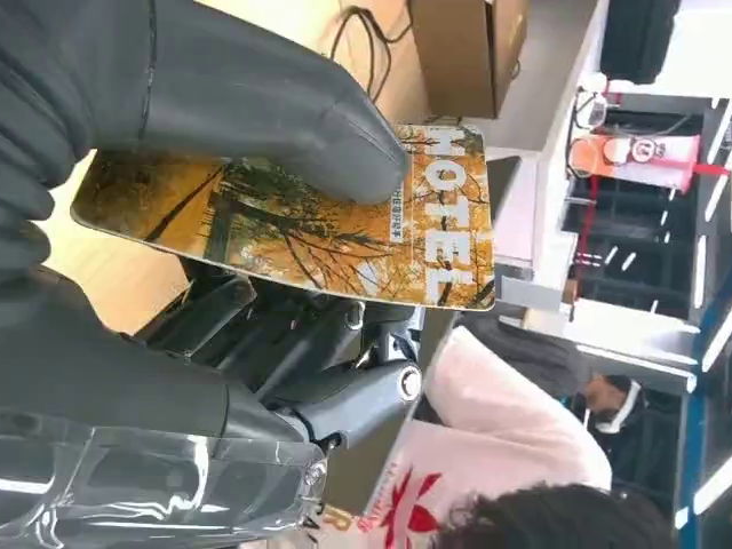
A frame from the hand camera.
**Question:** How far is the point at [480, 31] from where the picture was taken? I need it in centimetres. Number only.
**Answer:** 70.2

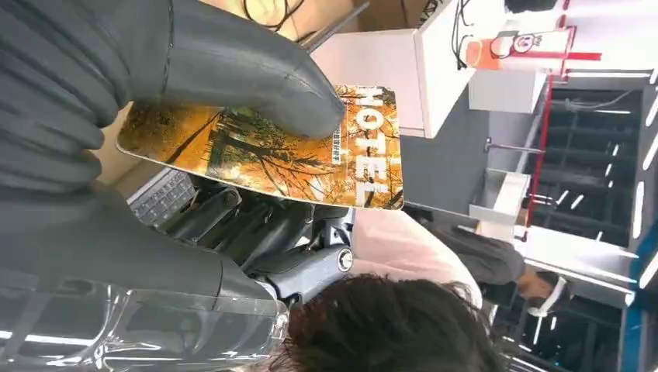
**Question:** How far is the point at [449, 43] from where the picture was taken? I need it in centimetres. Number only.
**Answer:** 61.1

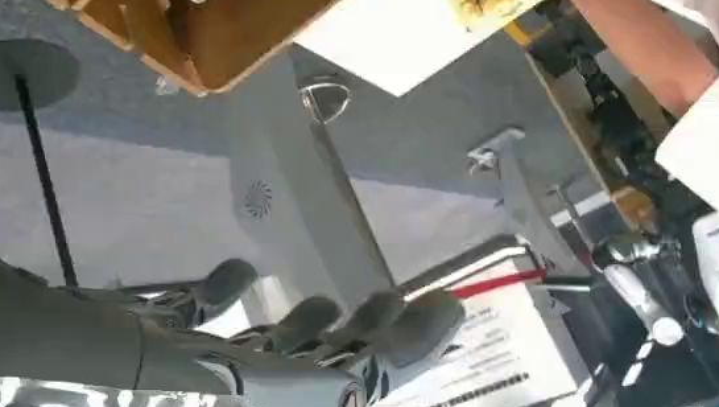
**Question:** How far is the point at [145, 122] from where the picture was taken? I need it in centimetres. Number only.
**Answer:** 178.8

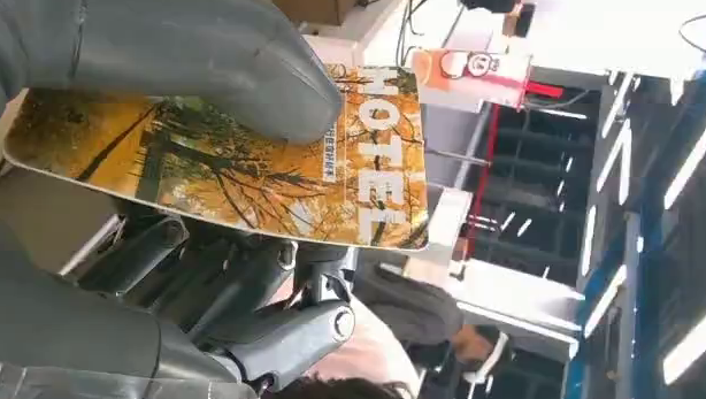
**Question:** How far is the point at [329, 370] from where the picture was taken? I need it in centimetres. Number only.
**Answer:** 59.3

